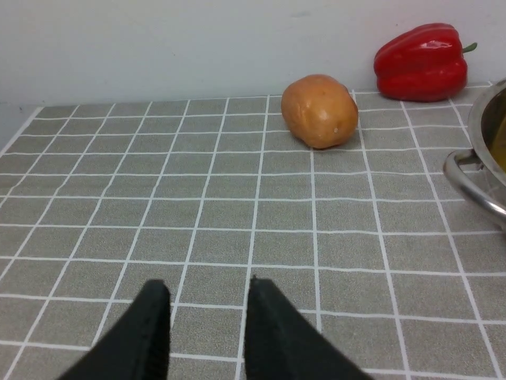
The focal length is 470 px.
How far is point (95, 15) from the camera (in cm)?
54.3
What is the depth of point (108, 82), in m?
0.593
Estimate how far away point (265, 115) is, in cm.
52.6
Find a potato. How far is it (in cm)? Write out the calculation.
Pixel: (319, 111)
Opposite edges: (303, 78), (336, 145)
Size in the image = √((336 - 303)² + (145 - 78)²) = 75 px
Actual size ≈ 7.3 cm
Distance from the camera = focal length · actual size / size in the image = 470 · 7.3 / 75 = 45.7 cm
